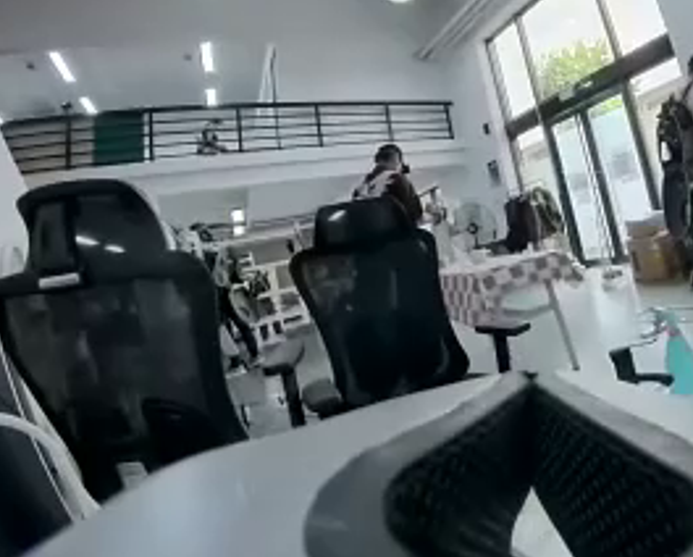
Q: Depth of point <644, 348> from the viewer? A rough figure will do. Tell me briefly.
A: Point <644, 348> sits 2.0 meters from the camera.
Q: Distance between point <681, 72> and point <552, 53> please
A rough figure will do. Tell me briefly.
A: Point <681, 72> and point <552, 53> sit about 2.2 meters from each other.
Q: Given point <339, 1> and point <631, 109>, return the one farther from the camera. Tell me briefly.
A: For point <339, 1> versus point <631, 109>, the deeper object is point <339, 1>.
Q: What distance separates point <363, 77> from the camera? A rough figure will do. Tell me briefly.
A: The distance from the camera to point <363, 77> is 6.6 meters.
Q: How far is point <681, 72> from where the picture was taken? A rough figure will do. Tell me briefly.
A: The camera depth at point <681, 72> is 2.8 meters.
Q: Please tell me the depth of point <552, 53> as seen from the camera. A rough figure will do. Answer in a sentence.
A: From where the picture was taken, point <552, 53> is about 4.6 meters away.
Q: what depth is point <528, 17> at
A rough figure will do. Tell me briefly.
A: The distance from the camera to point <528, 17> is 4.8 meters.
